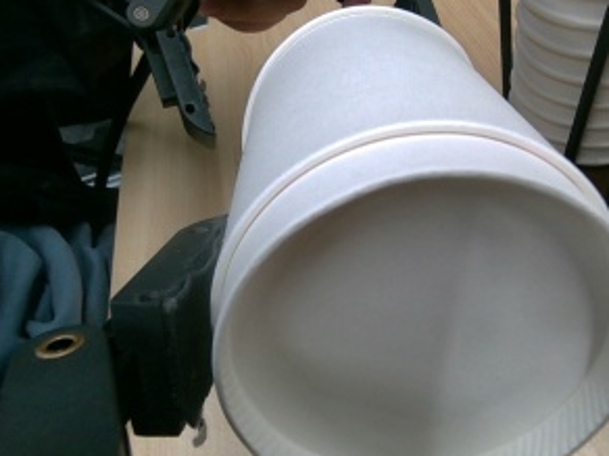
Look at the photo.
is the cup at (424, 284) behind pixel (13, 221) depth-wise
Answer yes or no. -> No
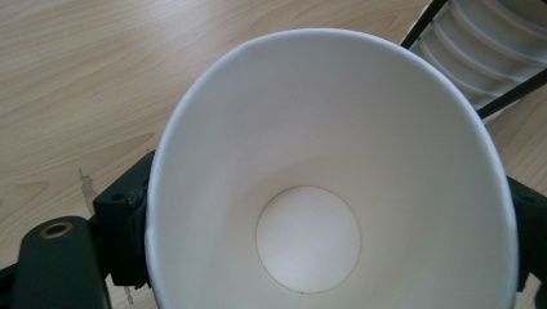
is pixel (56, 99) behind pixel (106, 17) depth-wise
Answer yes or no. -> No
